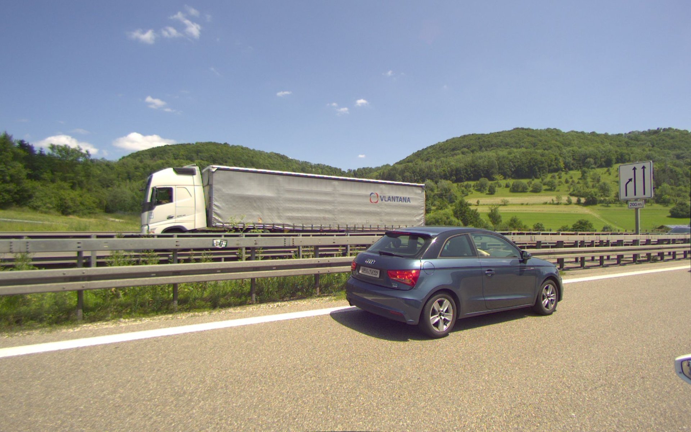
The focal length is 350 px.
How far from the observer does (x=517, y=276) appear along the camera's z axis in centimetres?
547

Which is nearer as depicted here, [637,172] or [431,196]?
[637,172]

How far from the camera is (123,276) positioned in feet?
17.6

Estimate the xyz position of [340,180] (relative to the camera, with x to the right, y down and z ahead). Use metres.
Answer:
(-0.43, -2.15, 20.61)

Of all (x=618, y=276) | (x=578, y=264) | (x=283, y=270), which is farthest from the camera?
(x=578, y=264)

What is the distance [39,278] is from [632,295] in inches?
407

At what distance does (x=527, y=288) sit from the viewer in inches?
221

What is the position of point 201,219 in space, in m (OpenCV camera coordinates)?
(-6.99, 0.03, 16.88)

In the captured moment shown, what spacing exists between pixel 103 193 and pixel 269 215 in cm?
5446

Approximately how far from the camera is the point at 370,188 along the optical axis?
21.7m

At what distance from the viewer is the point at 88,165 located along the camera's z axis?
58.4 metres

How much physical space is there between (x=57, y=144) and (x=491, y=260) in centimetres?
7166

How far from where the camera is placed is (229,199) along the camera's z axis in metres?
17.5

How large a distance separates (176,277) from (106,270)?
37.7 inches

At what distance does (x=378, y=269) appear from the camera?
425 centimetres

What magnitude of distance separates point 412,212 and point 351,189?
16.1 ft

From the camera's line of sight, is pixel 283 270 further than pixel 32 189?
No

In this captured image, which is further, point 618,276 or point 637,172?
point 637,172

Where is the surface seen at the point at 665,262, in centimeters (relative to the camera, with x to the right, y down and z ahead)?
(1197, 161, 1335)

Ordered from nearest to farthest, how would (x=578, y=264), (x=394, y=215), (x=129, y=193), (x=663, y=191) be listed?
(x=578, y=264)
(x=663, y=191)
(x=394, y=215)
(x=129, y=193)

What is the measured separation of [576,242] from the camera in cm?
1287

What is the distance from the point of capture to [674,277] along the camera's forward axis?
32.4 feet

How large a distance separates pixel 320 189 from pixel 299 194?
130 centimetres
